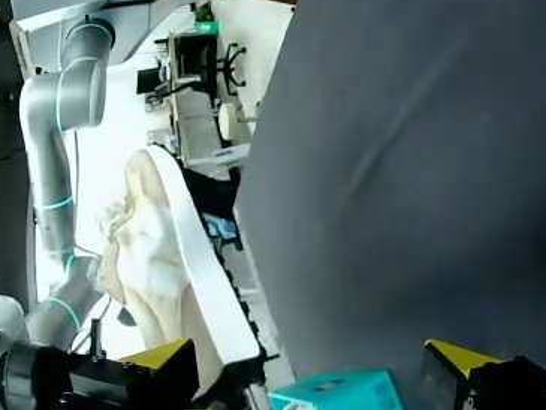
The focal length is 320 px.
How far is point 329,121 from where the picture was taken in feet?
1.656

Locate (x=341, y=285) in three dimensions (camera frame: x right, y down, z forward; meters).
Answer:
(0.124, 0.146, 0.553)

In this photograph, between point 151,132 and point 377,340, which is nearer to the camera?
point 377,340

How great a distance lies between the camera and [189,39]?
4.263 metres

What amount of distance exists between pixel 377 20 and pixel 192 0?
0.646 meters

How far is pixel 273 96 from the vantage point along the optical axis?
0.714 metres

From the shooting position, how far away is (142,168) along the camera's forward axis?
0.988ft

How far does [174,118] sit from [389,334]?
3907mm

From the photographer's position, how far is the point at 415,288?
0.369 meters

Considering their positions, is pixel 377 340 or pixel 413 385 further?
pixel 377 340

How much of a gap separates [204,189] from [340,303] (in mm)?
1924

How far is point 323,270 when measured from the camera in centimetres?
60.9

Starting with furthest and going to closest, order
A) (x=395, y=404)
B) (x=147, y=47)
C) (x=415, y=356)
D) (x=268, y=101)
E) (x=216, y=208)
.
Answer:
(x=147, y=47) → (x=216, y=208) → (x=268, y=101) → (x=395, y=404) → (x=415, y=356)

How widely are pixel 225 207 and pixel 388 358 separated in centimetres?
205.6

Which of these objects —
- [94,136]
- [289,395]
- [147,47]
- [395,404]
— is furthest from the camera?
[147,47]

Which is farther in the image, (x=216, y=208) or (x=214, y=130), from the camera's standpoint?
(x=214, y=130)

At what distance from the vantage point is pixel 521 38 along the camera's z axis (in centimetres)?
18.2

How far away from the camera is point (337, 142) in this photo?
1.628 feet

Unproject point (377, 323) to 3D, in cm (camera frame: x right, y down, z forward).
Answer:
(16.5, 19.0, 46.0)

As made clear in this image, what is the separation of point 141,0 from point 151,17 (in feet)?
0.189

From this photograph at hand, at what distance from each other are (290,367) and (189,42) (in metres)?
4.687

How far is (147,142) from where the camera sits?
13.080ft

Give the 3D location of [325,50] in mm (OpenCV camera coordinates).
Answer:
(81, -260, 479)
